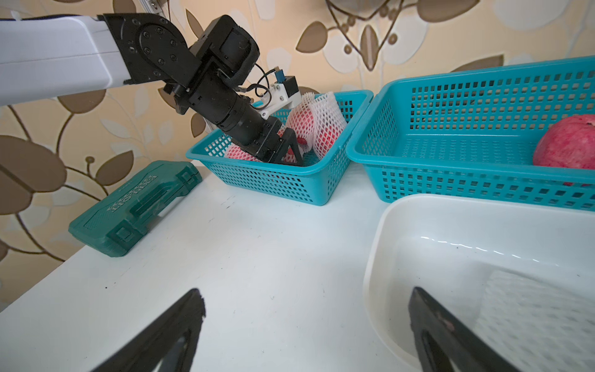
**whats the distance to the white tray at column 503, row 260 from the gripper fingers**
257 millimetres

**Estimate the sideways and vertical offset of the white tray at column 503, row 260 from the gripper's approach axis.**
right 218 millimetres and down 84 millimetres

